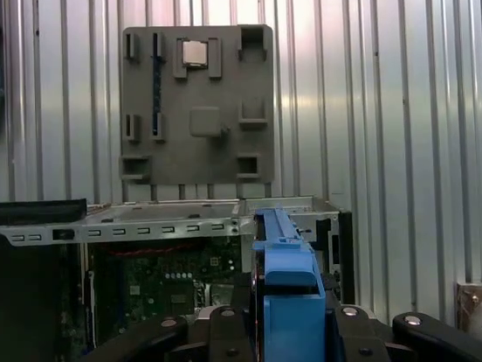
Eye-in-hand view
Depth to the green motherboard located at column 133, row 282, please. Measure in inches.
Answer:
18.1
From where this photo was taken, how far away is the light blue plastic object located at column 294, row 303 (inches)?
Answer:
4.8
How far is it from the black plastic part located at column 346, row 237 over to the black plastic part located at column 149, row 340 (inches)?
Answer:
9.5
